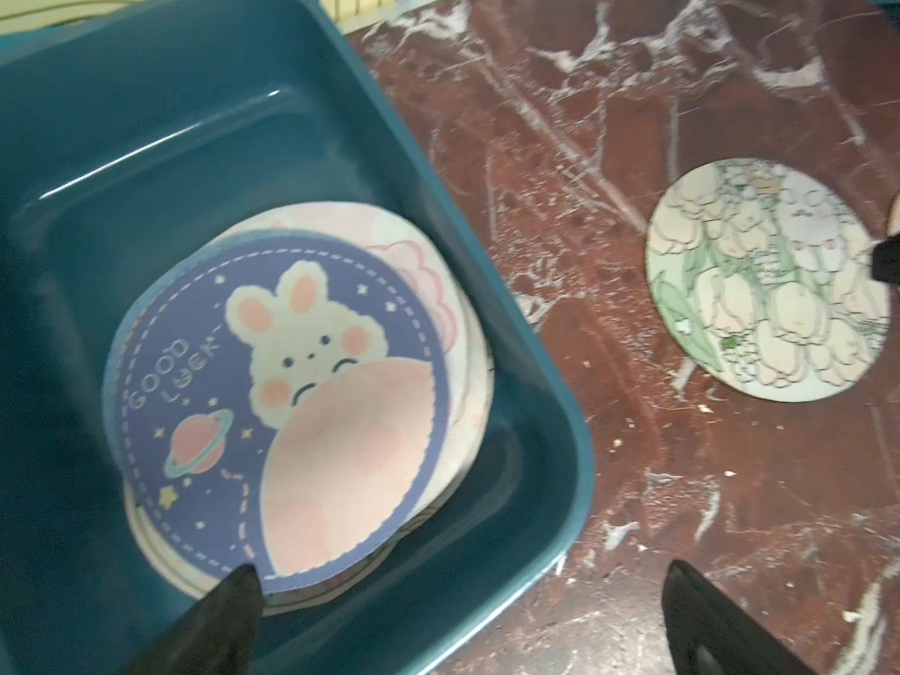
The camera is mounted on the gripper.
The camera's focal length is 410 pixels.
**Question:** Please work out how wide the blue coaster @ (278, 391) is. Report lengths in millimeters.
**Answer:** Somewhere near 177 millimeters.

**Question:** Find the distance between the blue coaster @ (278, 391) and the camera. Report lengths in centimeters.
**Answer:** Somewhere near 22.0 centimeters.

